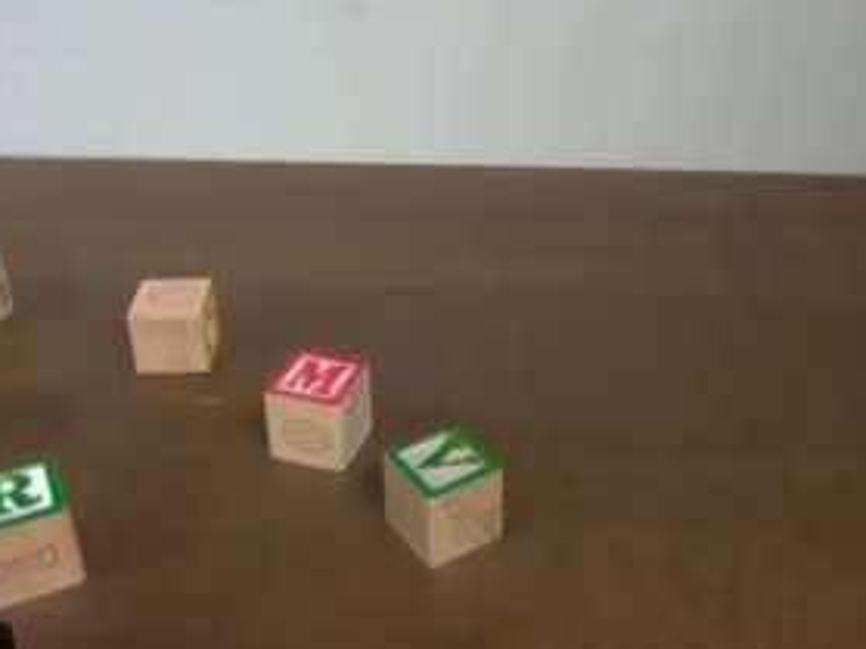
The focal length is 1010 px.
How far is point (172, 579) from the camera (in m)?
0.33
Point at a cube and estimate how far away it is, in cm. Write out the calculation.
Location: (20, 532)
Opposite edges: (4, 474), (36, 594)
Size in pixels = √((36 − 4)² + (594 − 474)²) = 124 px
Actual size ≈ 3.9 cm
Depth = focal length × actual size ÷ size in pixels = 1010 × 3.9 ÷ 124 = 31.8 cm
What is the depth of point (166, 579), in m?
0.33
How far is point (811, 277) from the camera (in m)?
0.51
